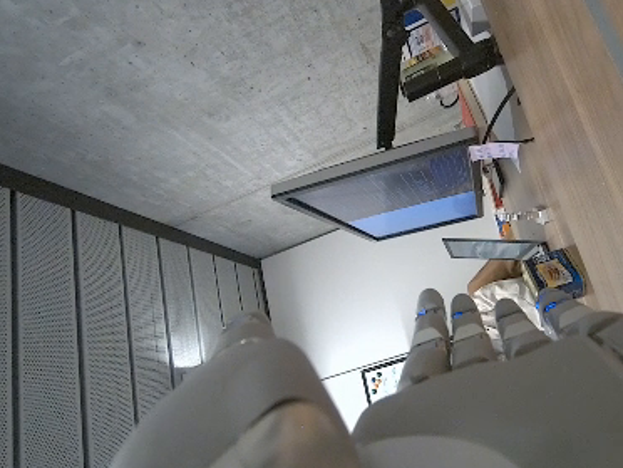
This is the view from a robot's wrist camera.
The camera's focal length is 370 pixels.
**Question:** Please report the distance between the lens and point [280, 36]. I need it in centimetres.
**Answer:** about 122.9 cm

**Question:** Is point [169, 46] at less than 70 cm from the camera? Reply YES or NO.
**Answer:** NO

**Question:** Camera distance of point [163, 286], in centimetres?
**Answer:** about 197.0 cm

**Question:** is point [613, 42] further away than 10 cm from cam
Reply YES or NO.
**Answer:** YES

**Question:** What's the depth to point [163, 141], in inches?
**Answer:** about 61.8 in

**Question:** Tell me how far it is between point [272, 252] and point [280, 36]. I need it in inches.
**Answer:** about 65.5 in

